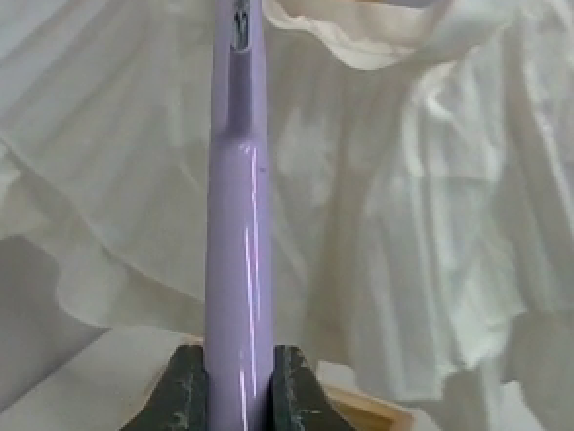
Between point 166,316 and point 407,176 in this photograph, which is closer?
point 407,176

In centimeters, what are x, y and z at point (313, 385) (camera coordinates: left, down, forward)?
(-0.4, 2.7, 12.4)

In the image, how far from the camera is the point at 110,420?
72.7 cm

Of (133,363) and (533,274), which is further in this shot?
(133,363)

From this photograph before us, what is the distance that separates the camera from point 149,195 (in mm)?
480

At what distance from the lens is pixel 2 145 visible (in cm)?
49.7

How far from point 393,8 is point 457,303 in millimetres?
163

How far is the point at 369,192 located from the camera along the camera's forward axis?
40.8 cm

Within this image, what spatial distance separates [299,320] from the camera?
1.592 ft

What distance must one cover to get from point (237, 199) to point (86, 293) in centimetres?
40.9

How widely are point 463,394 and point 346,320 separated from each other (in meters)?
0.090

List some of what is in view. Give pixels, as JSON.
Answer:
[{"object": "thin pale lilac plastic hanger", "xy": [241, 194]}]

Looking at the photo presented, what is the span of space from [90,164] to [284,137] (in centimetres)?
13.3

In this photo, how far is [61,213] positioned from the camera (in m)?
0.524

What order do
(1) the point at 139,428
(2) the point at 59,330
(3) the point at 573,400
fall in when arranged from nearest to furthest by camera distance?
(1) the point at 139,428 < (3) the point at 573,400 < (2) the point at 59,330

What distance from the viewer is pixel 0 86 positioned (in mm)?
481

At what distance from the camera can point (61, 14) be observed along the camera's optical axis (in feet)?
1.499

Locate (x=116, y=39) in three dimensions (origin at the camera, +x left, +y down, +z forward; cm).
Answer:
(9.9, -10.1, 45.0)
